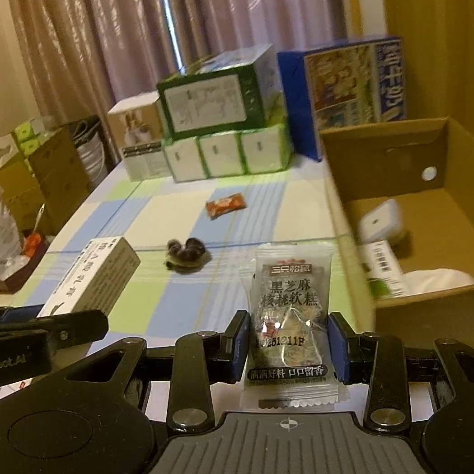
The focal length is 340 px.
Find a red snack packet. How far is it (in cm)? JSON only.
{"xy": [235, 202], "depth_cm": 58.5}
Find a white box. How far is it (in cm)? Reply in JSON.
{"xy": [97, 277], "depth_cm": 19.0}
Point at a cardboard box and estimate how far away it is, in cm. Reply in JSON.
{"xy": [343, 83], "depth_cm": 61.3}
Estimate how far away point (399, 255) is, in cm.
43.5
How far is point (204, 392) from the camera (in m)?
0.066
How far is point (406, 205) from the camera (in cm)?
51.5
